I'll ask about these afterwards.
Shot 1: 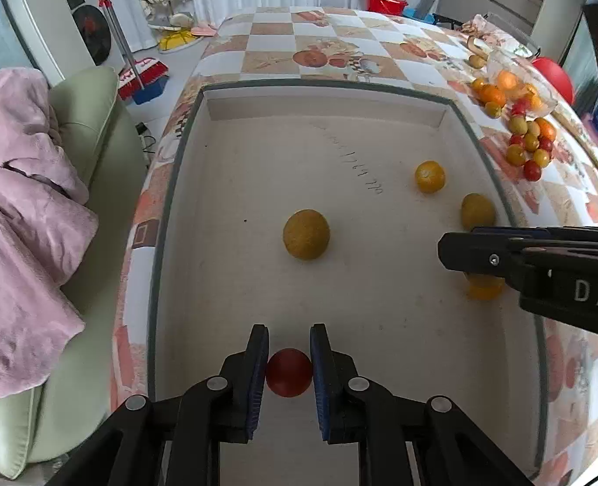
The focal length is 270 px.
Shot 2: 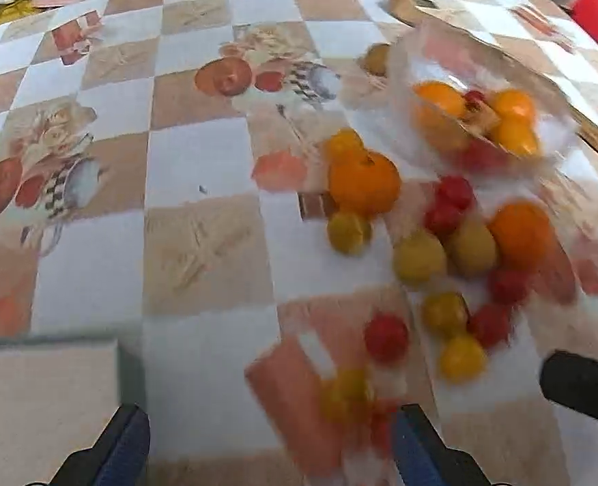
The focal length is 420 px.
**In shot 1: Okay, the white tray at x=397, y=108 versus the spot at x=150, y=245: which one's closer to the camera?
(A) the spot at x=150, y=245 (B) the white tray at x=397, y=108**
(A) the spot at x=150, y=245

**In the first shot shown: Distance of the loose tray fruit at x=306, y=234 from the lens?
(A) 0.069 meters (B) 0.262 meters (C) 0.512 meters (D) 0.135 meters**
(D) 0.135 meters

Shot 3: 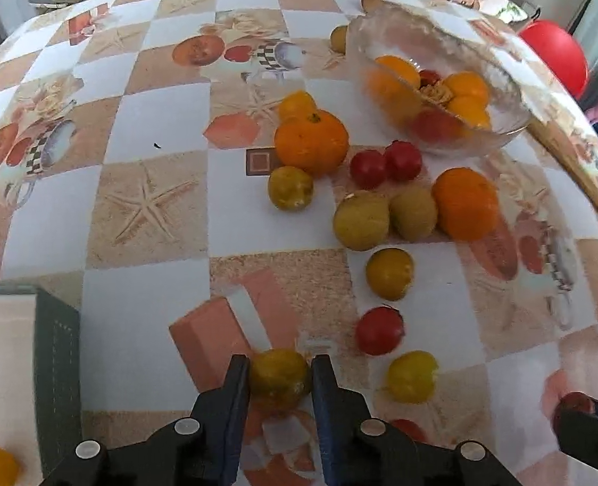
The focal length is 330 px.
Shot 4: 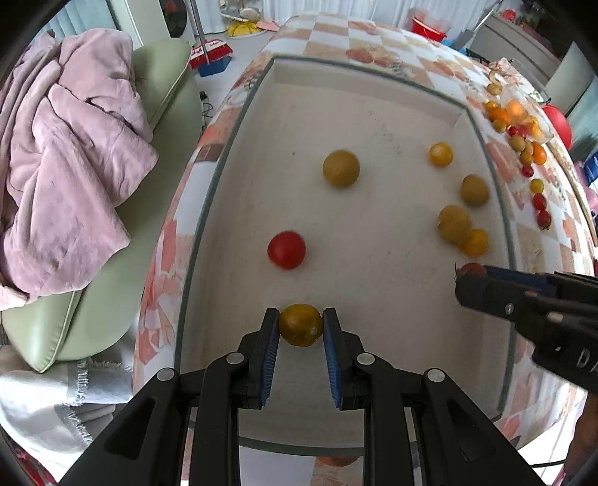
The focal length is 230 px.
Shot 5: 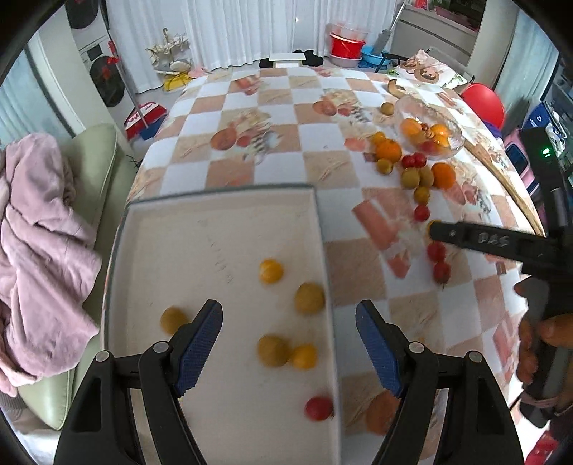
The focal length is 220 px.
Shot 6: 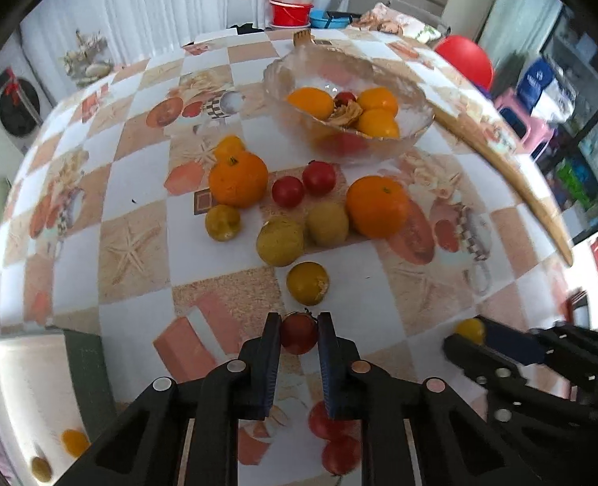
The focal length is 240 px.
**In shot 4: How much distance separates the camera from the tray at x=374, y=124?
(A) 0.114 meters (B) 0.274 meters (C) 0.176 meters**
(C) 0.176 meters

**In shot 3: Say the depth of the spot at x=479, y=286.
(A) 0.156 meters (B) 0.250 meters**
(A) 0.156 meters

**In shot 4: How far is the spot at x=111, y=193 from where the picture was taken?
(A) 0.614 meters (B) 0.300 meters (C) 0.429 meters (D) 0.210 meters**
(B) 0.300 meters

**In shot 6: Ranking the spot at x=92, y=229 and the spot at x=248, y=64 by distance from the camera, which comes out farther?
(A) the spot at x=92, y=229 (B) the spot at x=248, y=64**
(B) the spot at x=248, y=64

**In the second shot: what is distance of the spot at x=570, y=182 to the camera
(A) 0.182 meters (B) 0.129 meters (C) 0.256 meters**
(C) 0.256 meters

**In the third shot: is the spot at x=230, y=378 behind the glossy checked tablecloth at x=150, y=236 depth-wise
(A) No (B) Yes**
(A) No

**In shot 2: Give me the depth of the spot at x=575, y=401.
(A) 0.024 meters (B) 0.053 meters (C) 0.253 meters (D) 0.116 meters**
(D) 0.116 meters

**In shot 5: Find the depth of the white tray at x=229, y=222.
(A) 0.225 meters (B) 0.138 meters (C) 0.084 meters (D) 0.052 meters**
(A) 0.225 meters

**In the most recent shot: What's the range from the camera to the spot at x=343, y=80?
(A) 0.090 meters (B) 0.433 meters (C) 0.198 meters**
(C) 0.198 meters

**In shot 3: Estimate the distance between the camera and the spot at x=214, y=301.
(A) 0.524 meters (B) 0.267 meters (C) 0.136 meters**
(C) 0.136 meters

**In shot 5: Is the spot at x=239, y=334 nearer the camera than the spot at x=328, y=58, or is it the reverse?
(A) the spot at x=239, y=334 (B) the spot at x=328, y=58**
(A) the spot at x=239, y=334

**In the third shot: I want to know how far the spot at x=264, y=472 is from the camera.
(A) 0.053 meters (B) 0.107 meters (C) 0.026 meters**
(B) 0.107 meters

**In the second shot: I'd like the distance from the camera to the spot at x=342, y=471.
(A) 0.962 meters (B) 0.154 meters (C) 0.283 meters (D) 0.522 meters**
(B) 0.154 meters

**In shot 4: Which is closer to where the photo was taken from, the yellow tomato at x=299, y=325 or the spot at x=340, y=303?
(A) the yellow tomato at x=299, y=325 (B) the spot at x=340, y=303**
(A) the yellow tomato at x=299, y=325

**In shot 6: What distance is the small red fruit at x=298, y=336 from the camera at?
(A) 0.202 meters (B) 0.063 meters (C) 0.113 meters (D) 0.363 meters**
(C) 0.113 meters

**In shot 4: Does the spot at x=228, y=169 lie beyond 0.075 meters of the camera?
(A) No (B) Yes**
(B) Yes

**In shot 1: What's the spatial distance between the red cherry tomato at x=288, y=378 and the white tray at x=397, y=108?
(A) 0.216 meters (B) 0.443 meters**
(A) 0.216 meters

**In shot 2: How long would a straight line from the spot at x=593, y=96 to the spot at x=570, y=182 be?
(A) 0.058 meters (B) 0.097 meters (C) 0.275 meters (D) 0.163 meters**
(D) 0.163 meters

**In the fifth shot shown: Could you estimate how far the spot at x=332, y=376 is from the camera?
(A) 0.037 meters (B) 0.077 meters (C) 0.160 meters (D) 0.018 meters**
(C) 0.160 meters

